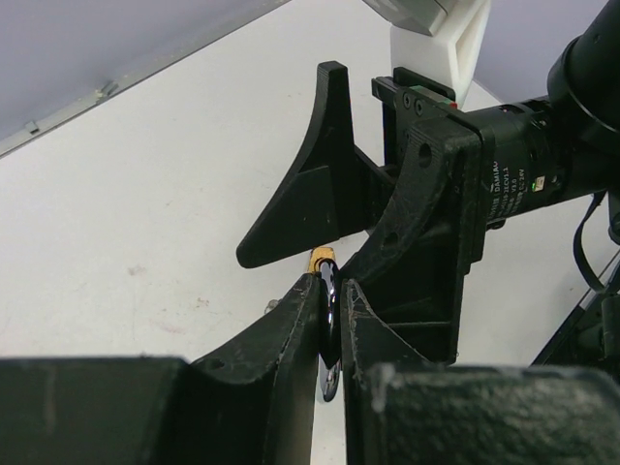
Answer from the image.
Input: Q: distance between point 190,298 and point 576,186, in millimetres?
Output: The segment joining point 190,298 and point 576,186 has a length of 464 mm.
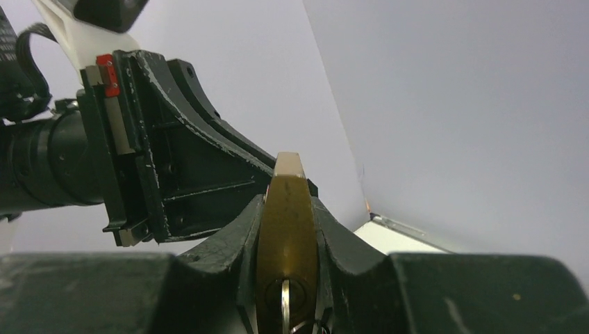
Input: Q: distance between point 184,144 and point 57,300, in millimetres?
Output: The segment joining point 184,144 and point 57,300 has a length of 129 mm.
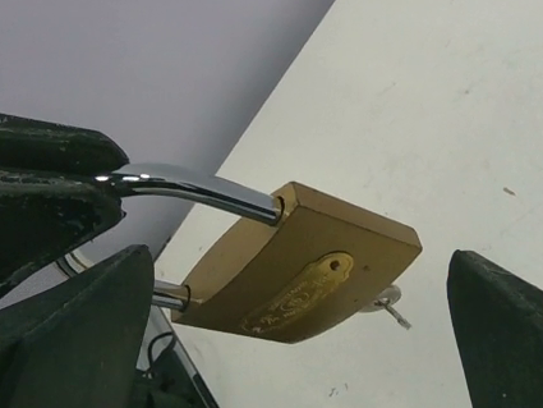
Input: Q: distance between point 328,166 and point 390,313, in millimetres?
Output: The segment joining point 328,166 and point 390,313 has a length of 214 mm.
